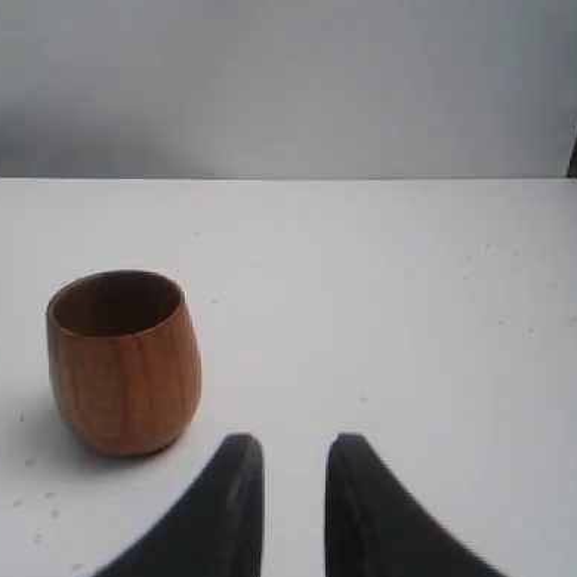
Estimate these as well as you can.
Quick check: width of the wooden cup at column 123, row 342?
Approx. 73 mm.
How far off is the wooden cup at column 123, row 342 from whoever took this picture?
Approx. 339 mm.
